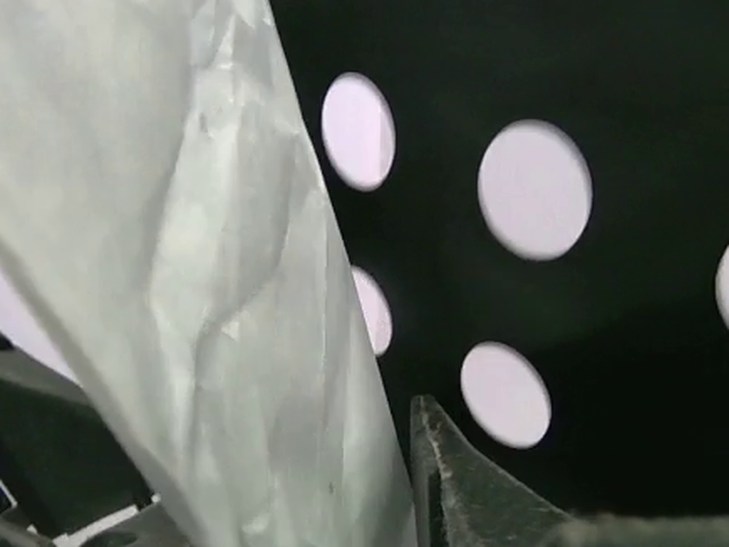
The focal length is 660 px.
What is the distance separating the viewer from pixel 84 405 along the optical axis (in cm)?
18.9

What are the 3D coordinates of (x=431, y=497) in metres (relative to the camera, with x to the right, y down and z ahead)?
(0.009, 0.030, 0.086)

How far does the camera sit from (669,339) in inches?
4.03

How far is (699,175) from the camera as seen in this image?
0.305 feet

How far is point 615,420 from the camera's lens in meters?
0.114

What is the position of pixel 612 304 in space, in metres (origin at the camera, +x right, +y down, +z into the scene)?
(0.042, 0.005, 0.110)

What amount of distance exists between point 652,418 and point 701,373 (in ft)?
0.043

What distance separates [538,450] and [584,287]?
0.122ft

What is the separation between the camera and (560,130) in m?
0.115

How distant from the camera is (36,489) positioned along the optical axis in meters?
0.201

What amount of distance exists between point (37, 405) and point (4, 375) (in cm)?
1.4

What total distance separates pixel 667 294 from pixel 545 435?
0.041 meters

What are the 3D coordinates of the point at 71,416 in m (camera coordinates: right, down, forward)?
(-0.085, 0.041, 0.189)

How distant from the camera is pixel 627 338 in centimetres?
10.9

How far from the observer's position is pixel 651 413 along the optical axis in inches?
4.24

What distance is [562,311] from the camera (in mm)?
118
